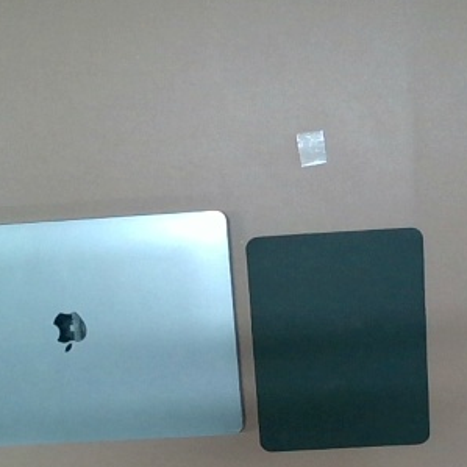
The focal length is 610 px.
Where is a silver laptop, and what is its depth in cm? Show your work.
Pixel: (64, 331)
Endpoints: (66, 220), (80, 440)
Apparent size = √((80 - 66)² + (440 - 220)²) = 220 px
Real size ≈ 21.2 cm
Distance from the camera = focal length · real size / apparent size = 610 · 21.2 / 220 = 58.8 cm
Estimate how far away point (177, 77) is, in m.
0.545
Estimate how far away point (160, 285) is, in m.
0.563
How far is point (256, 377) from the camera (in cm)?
58.0
